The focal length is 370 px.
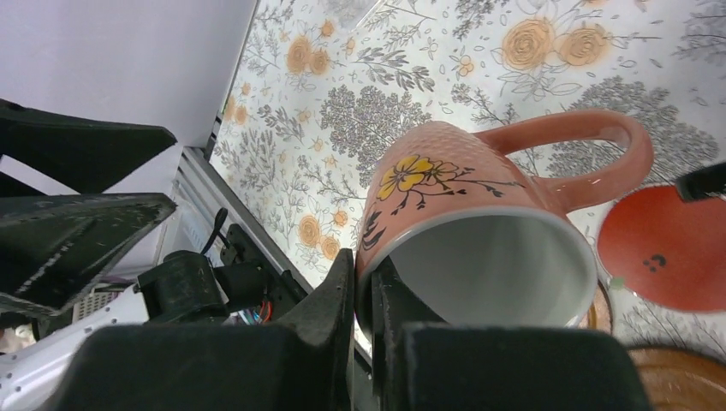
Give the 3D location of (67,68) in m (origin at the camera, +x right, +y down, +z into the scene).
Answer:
(-0.399, -0.189, 0.488)

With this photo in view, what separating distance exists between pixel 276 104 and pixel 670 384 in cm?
47.9

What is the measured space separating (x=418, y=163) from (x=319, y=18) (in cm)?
37.5

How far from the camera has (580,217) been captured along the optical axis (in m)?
0.27

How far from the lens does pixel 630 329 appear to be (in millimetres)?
254

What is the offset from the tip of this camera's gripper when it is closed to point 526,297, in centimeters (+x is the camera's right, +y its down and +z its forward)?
(6.5, 1.7, 0.0)

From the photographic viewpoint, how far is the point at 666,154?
0.786 ft

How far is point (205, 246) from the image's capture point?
1.931ft

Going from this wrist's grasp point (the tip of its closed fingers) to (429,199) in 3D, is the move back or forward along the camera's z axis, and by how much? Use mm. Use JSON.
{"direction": "back", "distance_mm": 37}

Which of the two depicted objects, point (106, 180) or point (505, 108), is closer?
point (106, 180)

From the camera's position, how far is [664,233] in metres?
0.24

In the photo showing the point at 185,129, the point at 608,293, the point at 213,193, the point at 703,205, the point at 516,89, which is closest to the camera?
the point at 703,205

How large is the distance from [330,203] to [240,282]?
158 millimetres

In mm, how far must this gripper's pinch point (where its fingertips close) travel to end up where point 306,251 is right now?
325

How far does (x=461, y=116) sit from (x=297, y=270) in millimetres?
283

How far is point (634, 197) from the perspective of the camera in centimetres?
24.9

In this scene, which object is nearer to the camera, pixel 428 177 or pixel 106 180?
pixel 428 177

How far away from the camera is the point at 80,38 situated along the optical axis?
0.48 m

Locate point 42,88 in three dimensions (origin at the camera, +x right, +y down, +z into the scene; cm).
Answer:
(-42.8, -16.0, 48.4)

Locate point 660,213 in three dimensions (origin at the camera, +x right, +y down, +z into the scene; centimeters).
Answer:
(19.3, 0.3, 24.1)

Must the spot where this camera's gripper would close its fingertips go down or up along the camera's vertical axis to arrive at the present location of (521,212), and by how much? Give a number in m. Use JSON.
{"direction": "up", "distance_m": 0.017}

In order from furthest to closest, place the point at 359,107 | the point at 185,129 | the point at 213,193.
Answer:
the point at 185,129
the point at 213,193
the point at 359,107

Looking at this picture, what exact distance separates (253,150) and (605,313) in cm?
45.6

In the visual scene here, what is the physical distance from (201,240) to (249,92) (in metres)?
0.27

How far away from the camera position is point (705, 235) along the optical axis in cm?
22.7

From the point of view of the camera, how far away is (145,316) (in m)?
0.40

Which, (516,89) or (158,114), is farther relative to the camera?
(158,114)
